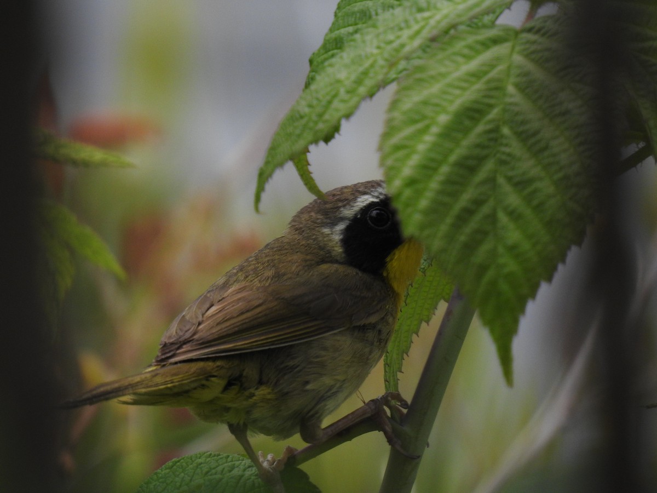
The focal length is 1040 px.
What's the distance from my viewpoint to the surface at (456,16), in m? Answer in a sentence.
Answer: The distance between the lens and the surface at (456,16) is 0.229 m.
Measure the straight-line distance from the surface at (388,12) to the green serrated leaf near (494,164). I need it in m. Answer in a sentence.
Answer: The actual distance between the surface at (388,12) and the green serrated leaf near (494,164) is close to 0.046 m.
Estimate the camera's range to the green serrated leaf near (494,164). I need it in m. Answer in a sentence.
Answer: The z-distance from the camera to the green serrated leaf near (494,164) is 0.219 m.
